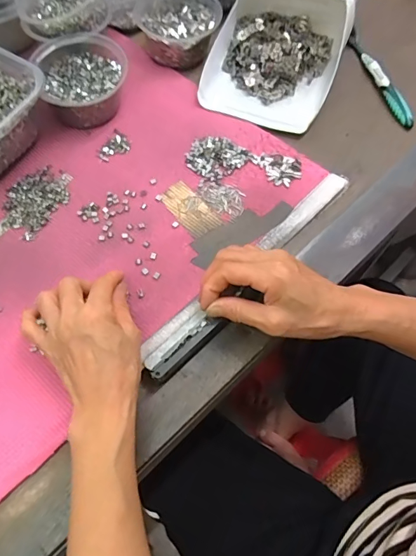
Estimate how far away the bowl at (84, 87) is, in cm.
50.9
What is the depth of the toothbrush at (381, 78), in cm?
52.1
